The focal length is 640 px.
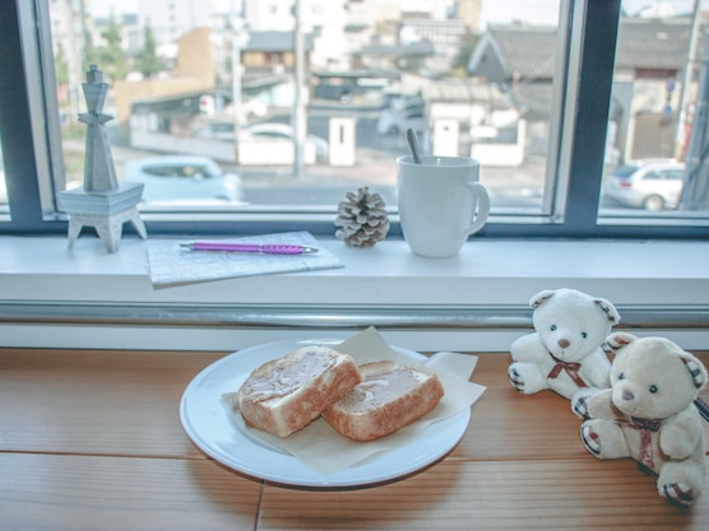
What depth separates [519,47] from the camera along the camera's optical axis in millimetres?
1048

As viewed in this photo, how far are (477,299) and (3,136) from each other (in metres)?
0.78

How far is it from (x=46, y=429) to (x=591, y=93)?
89 cm

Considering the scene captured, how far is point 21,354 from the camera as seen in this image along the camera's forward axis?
874 mm

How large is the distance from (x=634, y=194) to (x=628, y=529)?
70 centimetres

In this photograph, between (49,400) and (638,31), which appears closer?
(49,400)

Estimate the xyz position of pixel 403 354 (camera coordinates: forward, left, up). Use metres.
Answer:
(0.78, -0.06, -0.11)

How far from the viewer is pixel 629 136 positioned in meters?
1.06

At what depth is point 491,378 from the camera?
2.67ft

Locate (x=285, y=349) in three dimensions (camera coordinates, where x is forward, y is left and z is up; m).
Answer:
(0.80, 0.09, -0.11)

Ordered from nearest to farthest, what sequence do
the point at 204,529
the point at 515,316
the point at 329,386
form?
the point at 204,529, the point at 329,386, the point at 515,316

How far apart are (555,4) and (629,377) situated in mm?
651

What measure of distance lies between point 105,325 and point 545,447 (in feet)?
1.91

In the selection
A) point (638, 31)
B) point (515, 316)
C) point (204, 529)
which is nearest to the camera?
point (204, 529)

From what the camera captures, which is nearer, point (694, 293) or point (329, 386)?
point (329, 386)

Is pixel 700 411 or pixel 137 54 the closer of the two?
pixel 700 411

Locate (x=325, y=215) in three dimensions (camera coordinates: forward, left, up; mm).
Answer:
(1092, 49, 85)

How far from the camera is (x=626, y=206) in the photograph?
1.10m

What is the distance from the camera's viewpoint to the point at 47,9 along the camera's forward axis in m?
1.00

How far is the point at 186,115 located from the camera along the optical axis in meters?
1.08

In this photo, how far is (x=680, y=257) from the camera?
3.26 ft

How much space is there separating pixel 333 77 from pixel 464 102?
23 cm

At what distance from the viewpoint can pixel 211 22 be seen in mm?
1053
